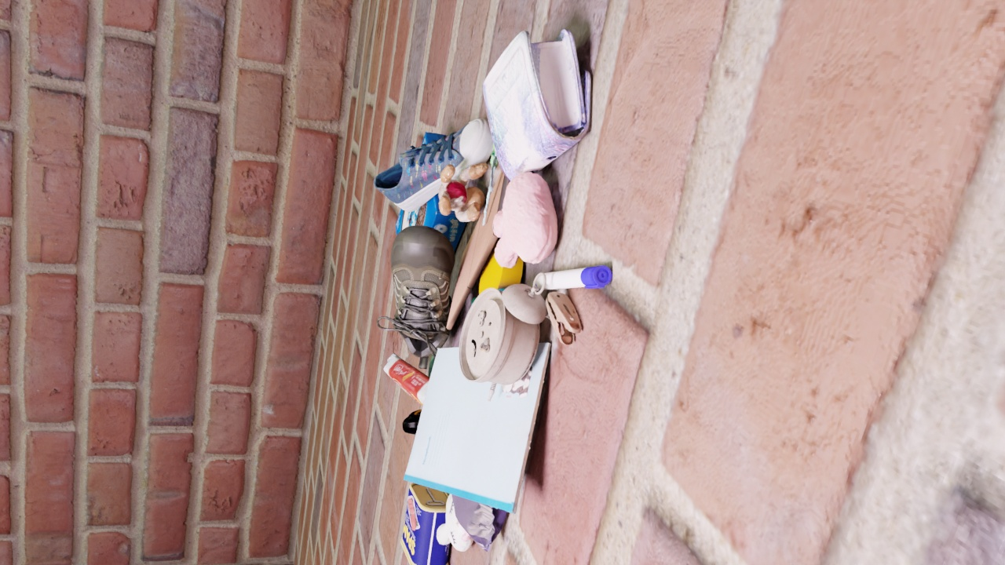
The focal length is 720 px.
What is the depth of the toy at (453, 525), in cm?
96.3
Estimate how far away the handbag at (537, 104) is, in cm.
79.2
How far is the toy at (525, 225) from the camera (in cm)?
80.2
